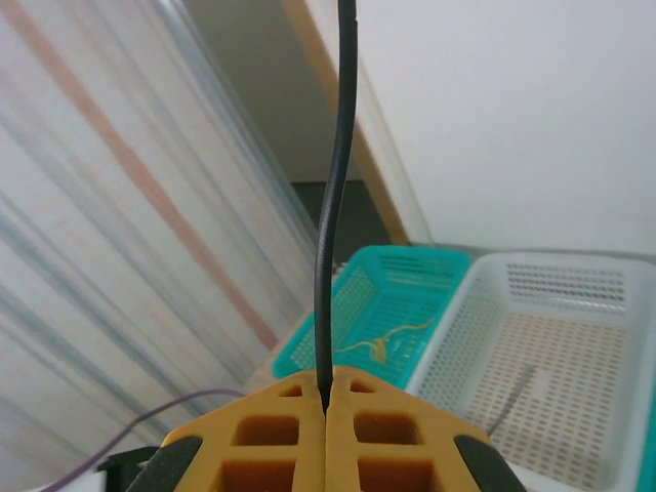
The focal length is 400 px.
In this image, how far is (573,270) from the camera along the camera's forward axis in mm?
622

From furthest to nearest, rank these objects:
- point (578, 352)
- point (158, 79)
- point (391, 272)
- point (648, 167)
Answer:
point (391, 272), point (158, 79), point (578, 352), point (648, 167)

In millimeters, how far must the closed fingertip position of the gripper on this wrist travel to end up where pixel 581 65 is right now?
579

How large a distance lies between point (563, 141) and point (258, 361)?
0.785 metres

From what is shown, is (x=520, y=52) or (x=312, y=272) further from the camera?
(x=312, y=272)

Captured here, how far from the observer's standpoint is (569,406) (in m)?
0.551

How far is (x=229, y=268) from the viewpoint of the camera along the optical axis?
91.4 cm

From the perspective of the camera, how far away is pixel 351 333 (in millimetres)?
848

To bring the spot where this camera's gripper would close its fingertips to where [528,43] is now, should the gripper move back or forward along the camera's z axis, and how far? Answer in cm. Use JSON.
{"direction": "forward", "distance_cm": 42.7}

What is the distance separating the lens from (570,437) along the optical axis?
52.3cm

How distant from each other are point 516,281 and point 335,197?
0.700 m

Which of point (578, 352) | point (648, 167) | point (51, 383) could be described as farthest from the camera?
point (51, 383)

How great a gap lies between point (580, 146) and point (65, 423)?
3.117ft

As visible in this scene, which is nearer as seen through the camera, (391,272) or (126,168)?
(126,168)

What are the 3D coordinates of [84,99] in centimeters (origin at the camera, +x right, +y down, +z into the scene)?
(-41.4, -24.7, 68.8)

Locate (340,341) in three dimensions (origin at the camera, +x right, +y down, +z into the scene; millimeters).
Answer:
(31, 203, 832)

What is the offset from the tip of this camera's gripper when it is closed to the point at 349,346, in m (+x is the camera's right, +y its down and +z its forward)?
(0.047, 0.178, 0.733)

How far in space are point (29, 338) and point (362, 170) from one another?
2.277 ft

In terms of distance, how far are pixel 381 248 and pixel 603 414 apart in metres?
0.469

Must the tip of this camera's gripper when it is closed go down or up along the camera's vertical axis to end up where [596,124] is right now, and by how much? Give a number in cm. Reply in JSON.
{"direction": "up", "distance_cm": 19.4}

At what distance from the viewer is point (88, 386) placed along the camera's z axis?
73.0 cm

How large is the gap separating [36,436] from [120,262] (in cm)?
31.7

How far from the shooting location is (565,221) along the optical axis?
66.5 centimetres

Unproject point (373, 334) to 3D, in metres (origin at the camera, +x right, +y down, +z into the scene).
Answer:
(0.098, 0.186, 0.823)

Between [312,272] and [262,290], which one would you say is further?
[312,272]

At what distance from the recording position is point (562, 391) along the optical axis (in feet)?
1.873

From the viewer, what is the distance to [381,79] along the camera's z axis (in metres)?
0.704
